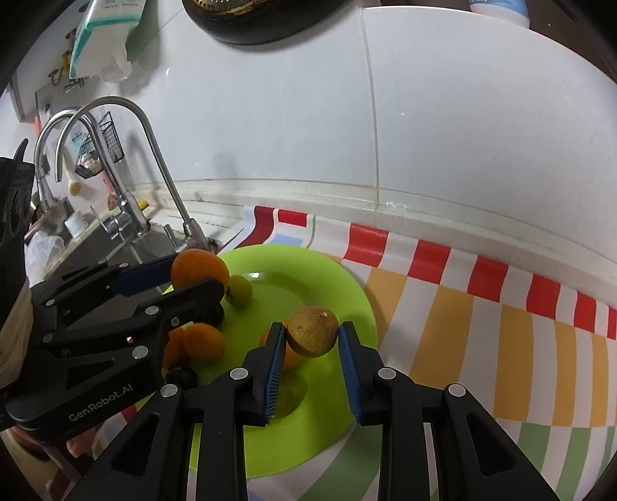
Of the two, the round brown fruit near x=311, y=330 and the large orange near x=198, y=267, which one is farther back?
Comparing how far the round brown fruit near x=311, y=330 and the large orange near x=198, y=267 are from the camera, the farther is the large orange.
What's the depth of the spot at x=507, y=260 in this frame, in centimetres? Round it.
The distance from the camera to the spot at x=507, y=260 is 18 centimetres.
What's the depth to the lime-green plate near x=308, y=262, in centimetres? Round it.
The lime-green plate near x=308, y=262 lies at roughly 22 centimetres from the camera.
